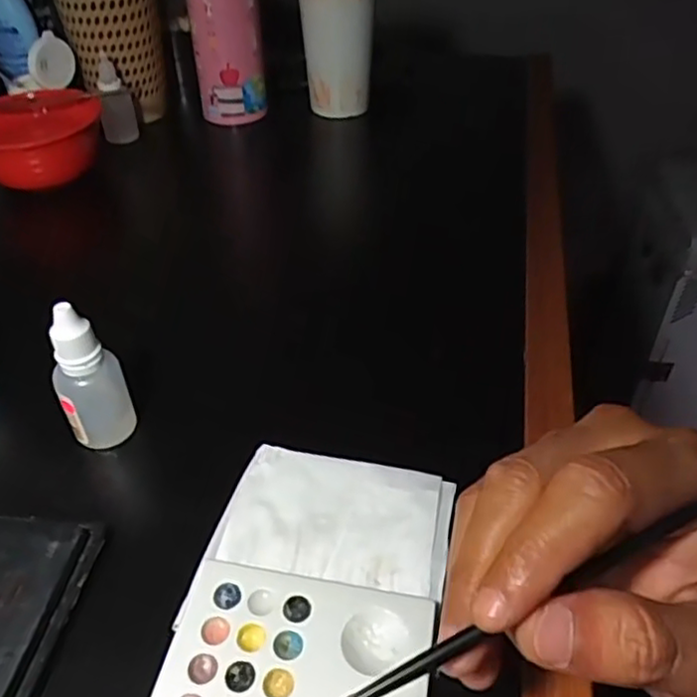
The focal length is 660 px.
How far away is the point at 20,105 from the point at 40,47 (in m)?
0.050

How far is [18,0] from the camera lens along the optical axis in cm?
53.8

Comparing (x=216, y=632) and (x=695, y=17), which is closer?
(x=216, y=632)

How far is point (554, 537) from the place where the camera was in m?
0.173

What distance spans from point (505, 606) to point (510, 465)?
43 mm

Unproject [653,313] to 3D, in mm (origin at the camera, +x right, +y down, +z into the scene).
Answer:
(470, -55, 1039)

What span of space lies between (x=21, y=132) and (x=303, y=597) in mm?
454

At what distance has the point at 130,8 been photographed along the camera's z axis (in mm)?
540

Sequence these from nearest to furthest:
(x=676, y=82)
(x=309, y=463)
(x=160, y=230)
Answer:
1. (x=309, y=463)
2. (x=160, y=230)
3. (x=676, y=82)

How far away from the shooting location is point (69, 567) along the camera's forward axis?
10.49 inches

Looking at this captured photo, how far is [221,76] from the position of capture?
571mm

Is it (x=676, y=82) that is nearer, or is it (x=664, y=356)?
(x=676, y=82)

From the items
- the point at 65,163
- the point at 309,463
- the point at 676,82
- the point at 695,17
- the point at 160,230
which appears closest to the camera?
the point at 309,463

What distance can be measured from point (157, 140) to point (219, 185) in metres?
0.082

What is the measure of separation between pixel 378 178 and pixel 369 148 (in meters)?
0.033

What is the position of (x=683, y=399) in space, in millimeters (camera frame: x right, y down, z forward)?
(557, 85, 1126)

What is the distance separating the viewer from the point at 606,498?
17.4 centimetres

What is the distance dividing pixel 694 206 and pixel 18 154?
2.989 ft

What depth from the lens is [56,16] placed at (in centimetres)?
55.9

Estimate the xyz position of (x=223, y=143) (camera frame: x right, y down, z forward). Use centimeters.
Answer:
(-12.5, -20.6, 66.0)

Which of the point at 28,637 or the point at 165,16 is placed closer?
the point at 28,637

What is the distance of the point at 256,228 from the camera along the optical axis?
729 millimetres

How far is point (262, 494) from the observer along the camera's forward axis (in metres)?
0.303
